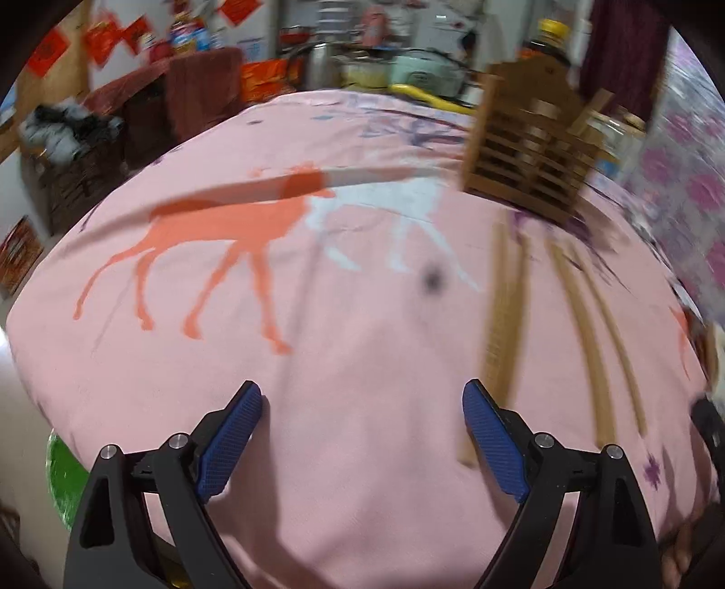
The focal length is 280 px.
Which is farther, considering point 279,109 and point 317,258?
point 279,109

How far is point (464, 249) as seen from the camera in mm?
204

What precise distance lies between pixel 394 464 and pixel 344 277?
0.109m

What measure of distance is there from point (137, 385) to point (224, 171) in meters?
0.230

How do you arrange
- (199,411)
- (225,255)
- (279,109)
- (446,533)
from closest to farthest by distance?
(446,533), (199,411), (225,255), (279,109)

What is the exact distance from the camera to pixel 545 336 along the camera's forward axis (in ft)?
0.529

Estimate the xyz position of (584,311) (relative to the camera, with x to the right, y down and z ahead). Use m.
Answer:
(0.186, 0.002, 0.182)

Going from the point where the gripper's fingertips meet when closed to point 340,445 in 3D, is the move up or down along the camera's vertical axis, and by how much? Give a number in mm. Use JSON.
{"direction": "down", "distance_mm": 23}

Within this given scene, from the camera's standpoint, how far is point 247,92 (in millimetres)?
1402

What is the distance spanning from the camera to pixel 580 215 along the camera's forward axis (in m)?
0.306

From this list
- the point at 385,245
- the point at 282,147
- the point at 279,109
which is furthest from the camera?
the point at 279,109

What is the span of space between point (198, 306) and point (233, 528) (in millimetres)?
119

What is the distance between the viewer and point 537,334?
0.528ft

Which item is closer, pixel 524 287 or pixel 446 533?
pixel 446 533

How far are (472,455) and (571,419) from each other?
7.5cm

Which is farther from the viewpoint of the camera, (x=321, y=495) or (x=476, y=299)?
(x=476, y=299)

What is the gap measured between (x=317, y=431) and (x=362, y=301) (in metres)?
0.077

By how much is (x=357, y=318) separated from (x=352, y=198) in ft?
0.412

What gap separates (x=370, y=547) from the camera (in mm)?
81

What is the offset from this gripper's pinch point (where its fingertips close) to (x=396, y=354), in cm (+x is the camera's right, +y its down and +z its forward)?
(1.7, -1.1, 1.0)

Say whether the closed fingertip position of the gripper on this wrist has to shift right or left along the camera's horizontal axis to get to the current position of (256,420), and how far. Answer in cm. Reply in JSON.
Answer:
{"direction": "left", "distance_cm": 4.5}

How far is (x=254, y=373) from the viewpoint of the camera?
12.4 centimetres

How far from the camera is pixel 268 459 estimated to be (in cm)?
9.9

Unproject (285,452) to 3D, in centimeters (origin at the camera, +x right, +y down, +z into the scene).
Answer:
(-3.3, 6.1, 10.3)

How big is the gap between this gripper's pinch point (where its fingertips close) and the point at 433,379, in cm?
3.5

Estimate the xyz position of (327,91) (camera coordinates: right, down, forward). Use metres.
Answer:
(-0.085, -0.504, 0.499)

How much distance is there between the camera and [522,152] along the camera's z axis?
22.0cm
